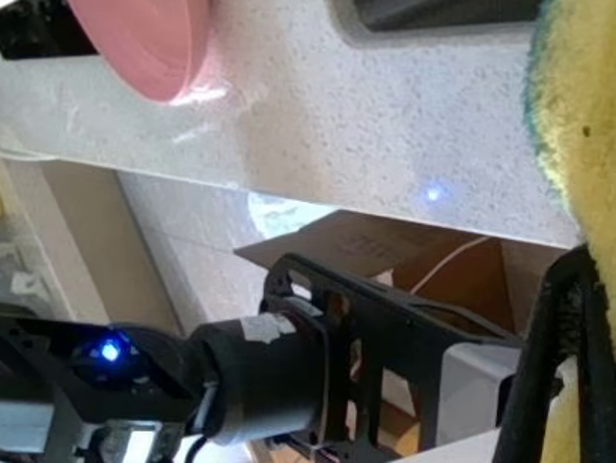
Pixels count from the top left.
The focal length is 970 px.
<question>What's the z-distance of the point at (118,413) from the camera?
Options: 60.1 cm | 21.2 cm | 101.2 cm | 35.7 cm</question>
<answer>60.1 cm</answer>
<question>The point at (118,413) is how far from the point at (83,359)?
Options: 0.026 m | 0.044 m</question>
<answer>0.044 m</answer>
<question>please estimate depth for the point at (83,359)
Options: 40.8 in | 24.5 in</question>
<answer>24.5 in</answer>
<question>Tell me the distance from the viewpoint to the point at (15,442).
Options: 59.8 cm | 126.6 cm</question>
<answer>59.8 cm</answer>
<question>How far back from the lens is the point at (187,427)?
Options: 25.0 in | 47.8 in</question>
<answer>25.0 in</answer>
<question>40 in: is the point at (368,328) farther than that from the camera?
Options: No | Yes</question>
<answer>No</answer>
